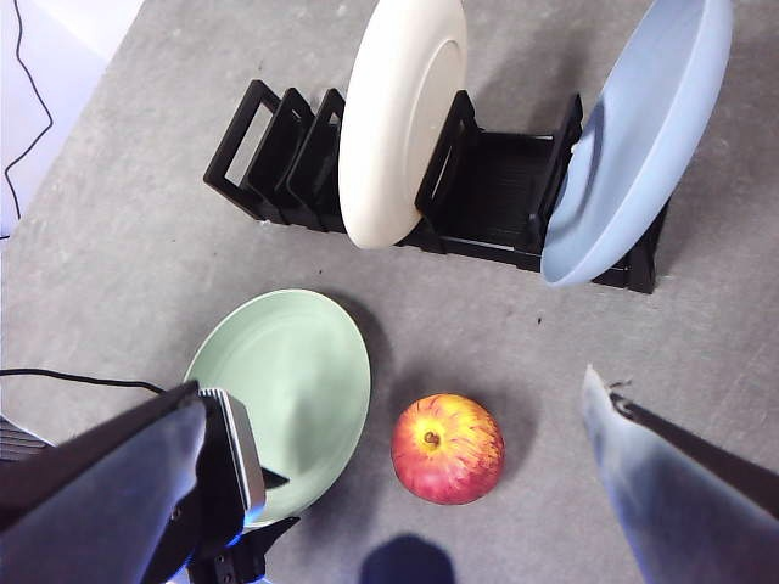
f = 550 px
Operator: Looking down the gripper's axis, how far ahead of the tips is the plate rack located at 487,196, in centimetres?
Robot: Roughly 35.5 centimetres.
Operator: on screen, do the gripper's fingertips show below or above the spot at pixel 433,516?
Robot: The gripper's fingertips appear above the spot at pixel 433,516 in the image.
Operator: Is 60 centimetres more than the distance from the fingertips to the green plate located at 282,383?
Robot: yes
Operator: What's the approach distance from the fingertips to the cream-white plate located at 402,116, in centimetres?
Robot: 23.8 centimetres or so.
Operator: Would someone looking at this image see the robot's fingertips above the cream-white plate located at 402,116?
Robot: No.
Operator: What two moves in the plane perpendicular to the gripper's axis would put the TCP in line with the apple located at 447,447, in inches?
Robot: You'd move 1.2 inches right and 5.7 inches down.
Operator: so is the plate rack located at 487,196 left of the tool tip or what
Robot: no
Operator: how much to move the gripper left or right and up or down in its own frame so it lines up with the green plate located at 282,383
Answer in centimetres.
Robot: It's 10.4 centimetres left and 18.5 centimetres down.
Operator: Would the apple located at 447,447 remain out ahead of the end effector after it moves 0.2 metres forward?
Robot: no
